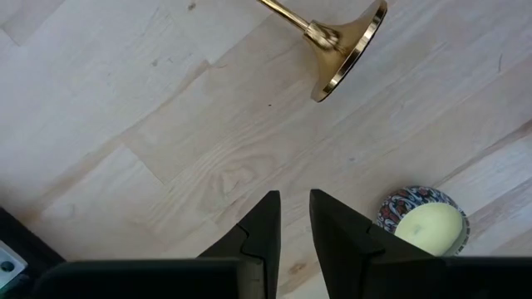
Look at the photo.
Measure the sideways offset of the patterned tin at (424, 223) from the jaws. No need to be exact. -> Should be 109 millimeters right.
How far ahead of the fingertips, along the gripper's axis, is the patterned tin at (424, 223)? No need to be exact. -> 77 millimeters more.
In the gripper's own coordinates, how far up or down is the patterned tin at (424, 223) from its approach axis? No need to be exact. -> It's 65 millimeters down in the gripper's frame.
